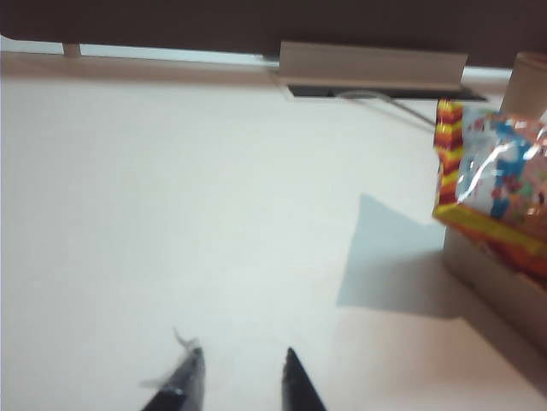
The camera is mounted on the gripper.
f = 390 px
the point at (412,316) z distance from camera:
11 inches.
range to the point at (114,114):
18 inches.
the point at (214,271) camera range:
11 inches.
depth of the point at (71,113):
18 inches.
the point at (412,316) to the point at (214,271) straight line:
6 inches.
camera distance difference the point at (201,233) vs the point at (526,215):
4 inches.
